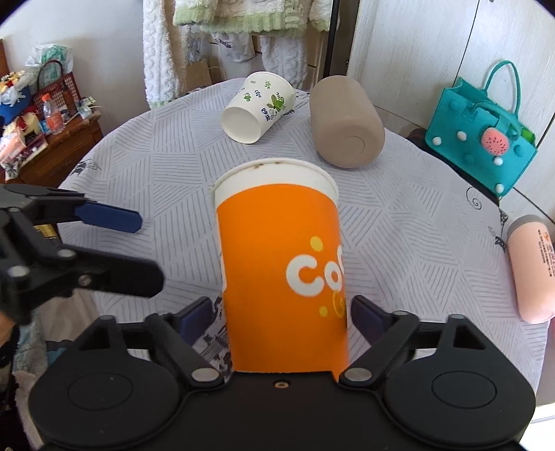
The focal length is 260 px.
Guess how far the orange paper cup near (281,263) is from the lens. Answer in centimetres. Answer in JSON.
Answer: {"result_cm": 11.5}
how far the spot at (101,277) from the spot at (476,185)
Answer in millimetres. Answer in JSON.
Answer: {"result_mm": 796}
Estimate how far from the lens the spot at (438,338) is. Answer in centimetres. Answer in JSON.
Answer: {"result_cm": 7.2}
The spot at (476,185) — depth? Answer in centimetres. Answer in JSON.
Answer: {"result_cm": 55.3}
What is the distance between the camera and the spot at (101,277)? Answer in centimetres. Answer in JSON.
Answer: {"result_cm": 9.0}
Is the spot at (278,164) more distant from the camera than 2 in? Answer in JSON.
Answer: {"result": true}
